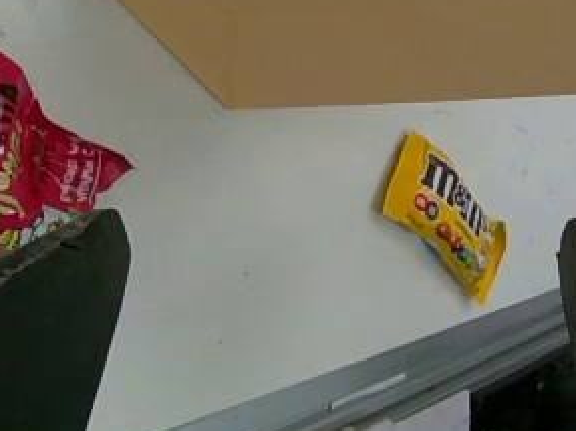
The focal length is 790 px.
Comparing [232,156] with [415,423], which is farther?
[415,423]

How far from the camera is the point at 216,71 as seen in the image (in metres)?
0.389

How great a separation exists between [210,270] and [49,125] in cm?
12.0

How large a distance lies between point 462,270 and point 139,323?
0.825 feet

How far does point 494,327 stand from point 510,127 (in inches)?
6.25

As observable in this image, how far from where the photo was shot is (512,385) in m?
0.635

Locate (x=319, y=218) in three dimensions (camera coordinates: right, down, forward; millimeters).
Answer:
(19, 1, 471)

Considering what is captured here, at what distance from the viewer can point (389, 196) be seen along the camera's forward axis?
0.501 m

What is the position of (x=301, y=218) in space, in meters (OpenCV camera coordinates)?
(0.008, 0.001, 0.462)

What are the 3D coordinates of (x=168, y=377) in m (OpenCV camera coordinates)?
(-0.058, 0.079, 0.404)

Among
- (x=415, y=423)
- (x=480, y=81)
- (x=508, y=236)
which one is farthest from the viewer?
(x=508, y=236)

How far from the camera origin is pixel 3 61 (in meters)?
0.319

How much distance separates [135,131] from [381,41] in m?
0.134

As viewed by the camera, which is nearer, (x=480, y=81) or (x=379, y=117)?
(x=480, y=81)

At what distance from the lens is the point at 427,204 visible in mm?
511

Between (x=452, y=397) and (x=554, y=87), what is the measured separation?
0.339m

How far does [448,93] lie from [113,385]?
20.4 centimetres

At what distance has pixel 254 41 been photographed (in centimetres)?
34.8

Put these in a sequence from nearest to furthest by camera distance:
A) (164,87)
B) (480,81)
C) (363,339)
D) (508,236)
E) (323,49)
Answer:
(480,81), (323,49), (164,87), (363,339), (508,236)

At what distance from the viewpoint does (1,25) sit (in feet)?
1.093

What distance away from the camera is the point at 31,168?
330 mm

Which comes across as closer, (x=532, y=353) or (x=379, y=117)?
(x=379, y=117)

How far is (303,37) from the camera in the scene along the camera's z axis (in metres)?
0.327
